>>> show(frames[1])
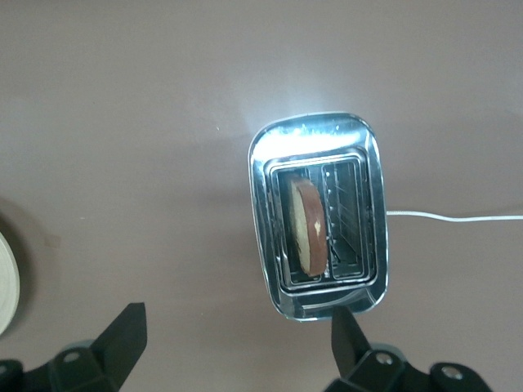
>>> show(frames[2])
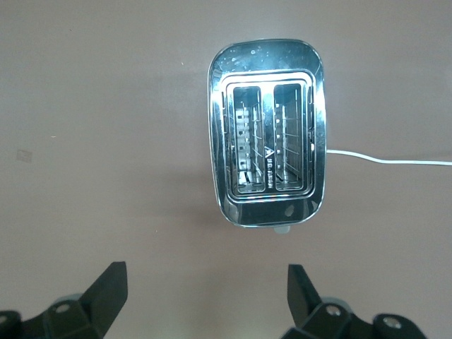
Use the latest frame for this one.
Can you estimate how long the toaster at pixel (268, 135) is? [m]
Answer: 0.25
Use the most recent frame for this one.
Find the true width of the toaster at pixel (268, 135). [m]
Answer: 0.15
